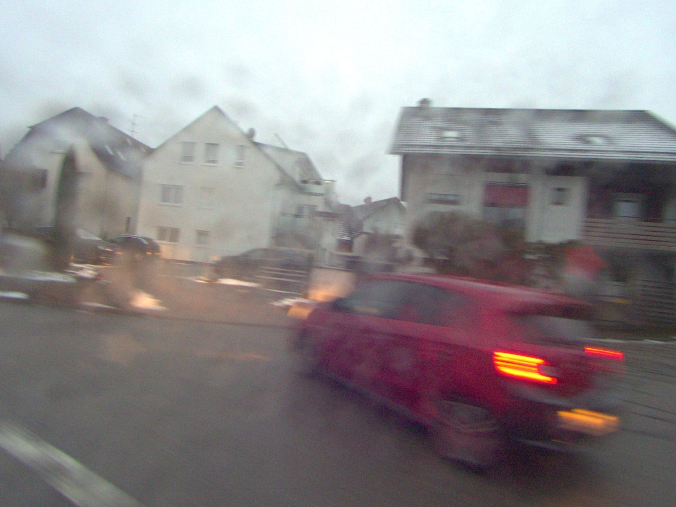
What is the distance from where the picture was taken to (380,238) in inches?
1569

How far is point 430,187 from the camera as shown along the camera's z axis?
63.7 ft

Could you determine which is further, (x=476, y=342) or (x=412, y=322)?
(x=412, y=322)

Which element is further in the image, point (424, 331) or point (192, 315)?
point (192, 315)

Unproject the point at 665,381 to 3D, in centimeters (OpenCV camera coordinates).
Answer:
(578, 218, 754)

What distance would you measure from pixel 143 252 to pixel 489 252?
20.2 metres

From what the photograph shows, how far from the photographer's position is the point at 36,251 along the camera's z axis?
13235mm

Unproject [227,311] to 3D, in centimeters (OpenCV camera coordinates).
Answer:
(-275, 138, 1017)

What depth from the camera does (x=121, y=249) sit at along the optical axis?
66.4ft

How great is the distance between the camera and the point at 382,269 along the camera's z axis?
64.6ft

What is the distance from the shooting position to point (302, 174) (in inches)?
1358

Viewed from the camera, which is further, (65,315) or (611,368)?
(65,315)

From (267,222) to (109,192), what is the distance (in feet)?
42.4

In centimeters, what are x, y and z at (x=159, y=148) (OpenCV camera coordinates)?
(-1258, -711, 2903)

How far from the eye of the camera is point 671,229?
17.4m

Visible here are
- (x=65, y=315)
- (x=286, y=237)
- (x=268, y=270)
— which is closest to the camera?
(x=65, y=315)

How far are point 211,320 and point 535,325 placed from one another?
23.3 ft

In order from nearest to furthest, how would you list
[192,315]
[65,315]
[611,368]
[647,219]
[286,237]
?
[611,368]
[65,315]
[192,315]
[647,219]
[286,237]

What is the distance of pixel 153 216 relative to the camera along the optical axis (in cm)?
2899

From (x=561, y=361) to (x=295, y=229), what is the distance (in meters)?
25.1

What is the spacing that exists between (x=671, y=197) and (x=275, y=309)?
18491mm

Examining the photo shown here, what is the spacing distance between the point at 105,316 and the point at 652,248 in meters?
19.8

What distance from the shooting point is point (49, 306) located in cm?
803
